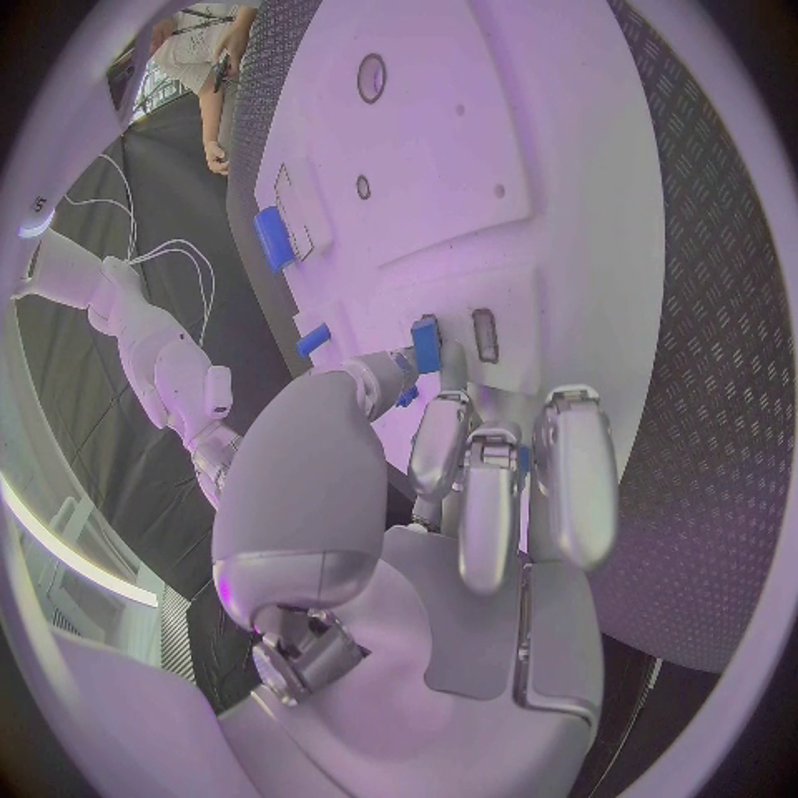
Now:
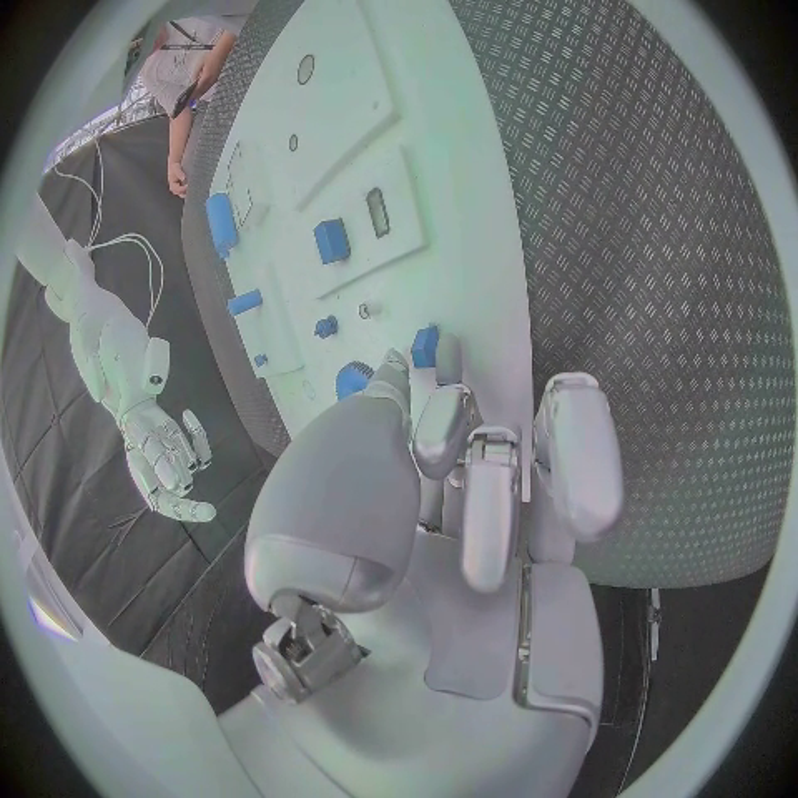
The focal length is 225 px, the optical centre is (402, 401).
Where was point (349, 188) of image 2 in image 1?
[450, 287]
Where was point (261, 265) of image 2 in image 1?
[327, 296]
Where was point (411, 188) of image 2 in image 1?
[536, 335]
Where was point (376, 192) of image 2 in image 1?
[489, 314]
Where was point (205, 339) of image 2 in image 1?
[261, 307]
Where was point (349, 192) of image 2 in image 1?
[450, 291]
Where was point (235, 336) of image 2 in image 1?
[296, 333]
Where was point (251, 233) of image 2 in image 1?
[312, 259]
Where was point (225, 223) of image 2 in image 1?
[279, 244]
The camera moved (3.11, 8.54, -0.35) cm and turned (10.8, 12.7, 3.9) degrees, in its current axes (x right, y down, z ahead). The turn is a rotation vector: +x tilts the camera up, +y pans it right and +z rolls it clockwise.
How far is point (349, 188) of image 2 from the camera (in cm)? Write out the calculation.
Same point in image 1: (450, 287)
Lens distortion: too large to triangulate
Estimated depth ~ 12.0 cm
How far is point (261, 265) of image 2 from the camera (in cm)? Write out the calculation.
Same point in image 1: (327, 296)
Lens distortion: too large to triangulate
Estimated depth ~ 21.4 cm
